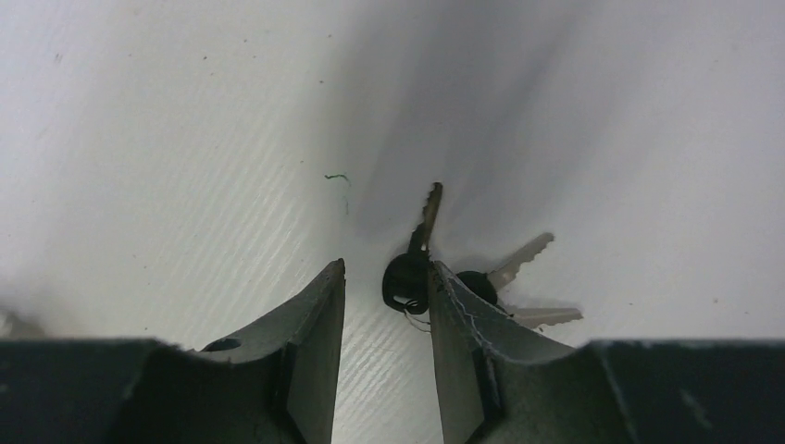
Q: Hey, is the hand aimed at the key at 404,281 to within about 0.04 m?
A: Yes
